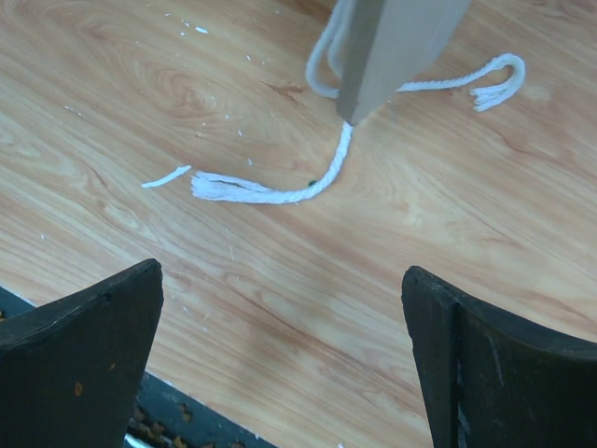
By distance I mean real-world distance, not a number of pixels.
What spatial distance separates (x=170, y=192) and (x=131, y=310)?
150 mm

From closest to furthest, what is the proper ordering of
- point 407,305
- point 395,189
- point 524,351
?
point 524,351, point 407,305, point 395,189

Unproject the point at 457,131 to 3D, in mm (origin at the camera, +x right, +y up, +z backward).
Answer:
(110, 64, -277)

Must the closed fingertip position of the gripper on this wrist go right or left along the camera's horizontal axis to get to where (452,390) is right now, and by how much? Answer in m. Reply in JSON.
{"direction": "right", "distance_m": 0.045}

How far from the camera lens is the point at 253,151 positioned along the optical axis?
26.7 centimetres

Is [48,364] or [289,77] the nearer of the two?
[48,364]

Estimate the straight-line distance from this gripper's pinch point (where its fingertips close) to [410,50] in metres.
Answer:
0.112

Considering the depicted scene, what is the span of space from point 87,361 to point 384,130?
0.231 m

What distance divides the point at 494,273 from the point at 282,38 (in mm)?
216

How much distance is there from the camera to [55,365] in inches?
3.32

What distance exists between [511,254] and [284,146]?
0.553 ft

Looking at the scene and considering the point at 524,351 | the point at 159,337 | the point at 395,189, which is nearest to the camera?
the point at 524,351

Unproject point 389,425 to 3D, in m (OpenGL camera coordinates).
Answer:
(0.057, -0.125, -0.249)

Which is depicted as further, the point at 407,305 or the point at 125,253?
the point at 125,253

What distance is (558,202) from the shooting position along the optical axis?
0.274 metres

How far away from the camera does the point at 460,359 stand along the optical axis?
0.094 m

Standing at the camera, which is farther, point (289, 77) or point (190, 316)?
point (289, 77)

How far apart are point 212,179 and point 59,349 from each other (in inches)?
6.99

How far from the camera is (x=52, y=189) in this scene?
0.256 m

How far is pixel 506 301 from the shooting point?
0.263m

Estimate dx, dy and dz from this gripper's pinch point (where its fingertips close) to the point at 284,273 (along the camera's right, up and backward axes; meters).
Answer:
(-0.003, -0.015, -0.108)

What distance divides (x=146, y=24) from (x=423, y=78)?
19.6 centimetres

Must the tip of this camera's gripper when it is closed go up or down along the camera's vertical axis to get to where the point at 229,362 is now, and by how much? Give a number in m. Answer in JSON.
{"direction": "down", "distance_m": 0.069}

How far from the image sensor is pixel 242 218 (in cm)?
26.0

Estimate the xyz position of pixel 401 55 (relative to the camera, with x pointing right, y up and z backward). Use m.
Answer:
(0.044, 0.072, -0.171)

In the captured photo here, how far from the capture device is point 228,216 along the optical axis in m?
0.260

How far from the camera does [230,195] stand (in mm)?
255
